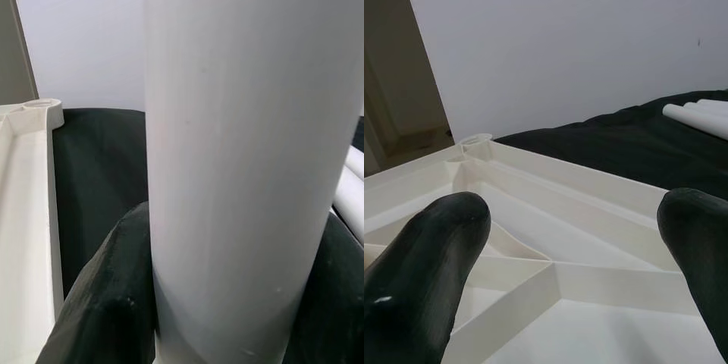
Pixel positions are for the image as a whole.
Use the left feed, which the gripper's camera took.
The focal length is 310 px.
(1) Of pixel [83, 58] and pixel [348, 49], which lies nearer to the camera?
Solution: pixel [348, 49]
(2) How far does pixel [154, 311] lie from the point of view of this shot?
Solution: ~6.4 cm
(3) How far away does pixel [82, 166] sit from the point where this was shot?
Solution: ~34.1 cm
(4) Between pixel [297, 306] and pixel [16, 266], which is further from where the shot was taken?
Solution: pixel [16, 266]
